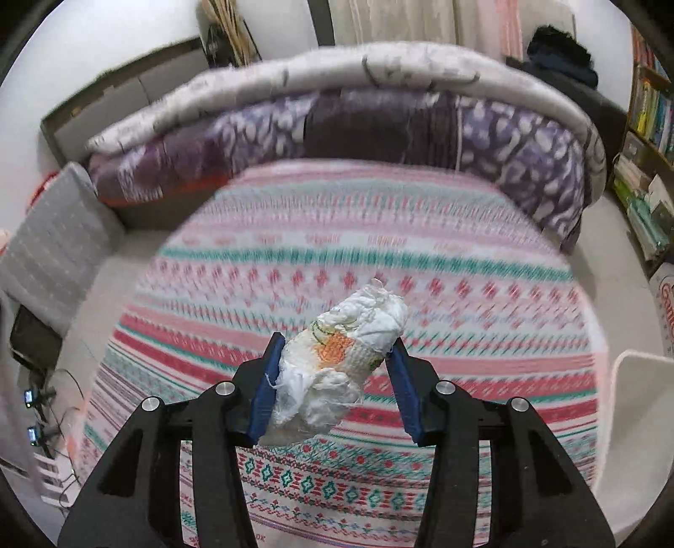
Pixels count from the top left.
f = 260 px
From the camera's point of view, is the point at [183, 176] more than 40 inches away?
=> No
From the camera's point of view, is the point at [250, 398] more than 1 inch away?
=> Yes
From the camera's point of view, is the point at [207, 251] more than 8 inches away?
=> Yes
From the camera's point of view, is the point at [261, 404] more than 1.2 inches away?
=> Yes
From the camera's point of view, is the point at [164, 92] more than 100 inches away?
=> No
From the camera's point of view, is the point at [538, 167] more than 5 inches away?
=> Yes
